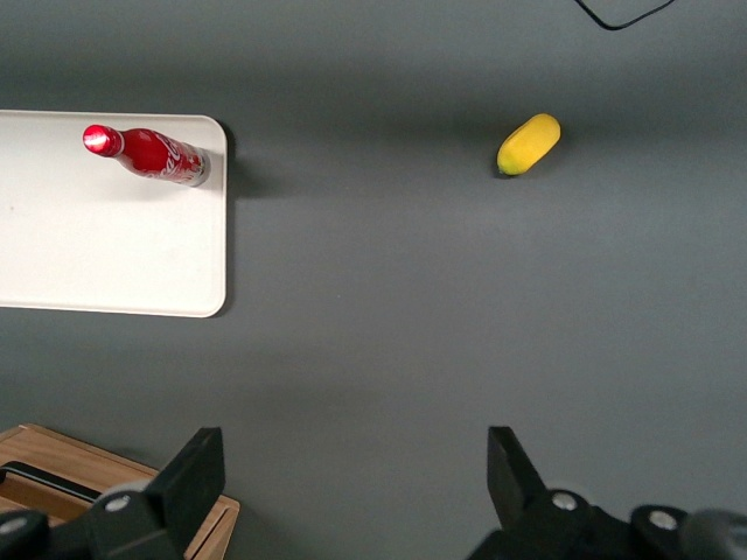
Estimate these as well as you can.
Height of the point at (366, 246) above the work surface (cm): 0.0
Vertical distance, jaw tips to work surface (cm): 45.0
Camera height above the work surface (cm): 59.8
